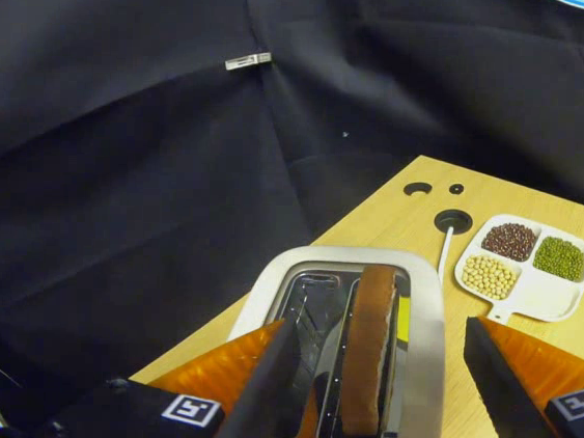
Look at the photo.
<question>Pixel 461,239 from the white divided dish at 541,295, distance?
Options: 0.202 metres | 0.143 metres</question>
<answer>0.143 metres</answer>
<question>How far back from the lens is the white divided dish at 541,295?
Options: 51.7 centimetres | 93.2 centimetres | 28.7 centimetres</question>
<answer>28.7 centimetres</answer>
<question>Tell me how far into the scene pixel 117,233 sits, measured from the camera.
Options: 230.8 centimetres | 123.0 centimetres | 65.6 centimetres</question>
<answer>65.6 centimetres</answer>
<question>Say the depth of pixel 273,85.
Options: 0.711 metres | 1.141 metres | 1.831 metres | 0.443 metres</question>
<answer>0.711 metres</answer>
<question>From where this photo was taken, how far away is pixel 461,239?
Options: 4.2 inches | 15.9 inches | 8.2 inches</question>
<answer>15.9 inches</answer>
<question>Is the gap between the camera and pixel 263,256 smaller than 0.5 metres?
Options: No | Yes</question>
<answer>No</answer>
